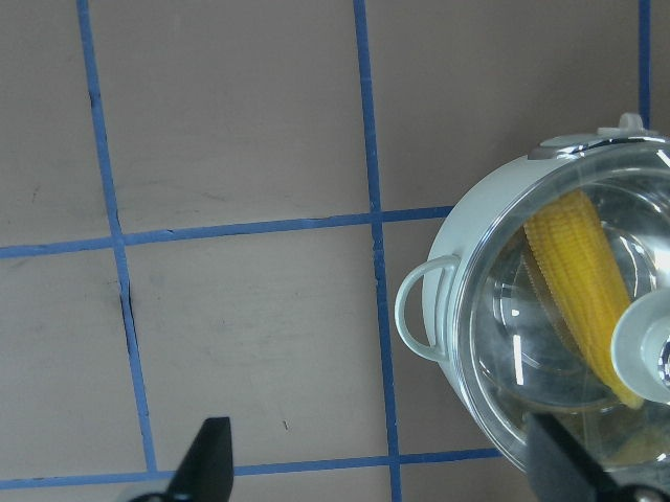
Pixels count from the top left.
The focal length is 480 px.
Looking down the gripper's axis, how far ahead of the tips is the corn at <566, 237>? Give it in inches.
The fingertips would draw level with the corn at <566, 237> after a forward move of 7.6 in.
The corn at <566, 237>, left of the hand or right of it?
To grasp the corn at <566, 237>, the jaws have to slide right.
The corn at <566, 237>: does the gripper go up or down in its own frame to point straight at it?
For pointing at the corn at <566, 237>, the required vertical shift in the gripper's frame is up.
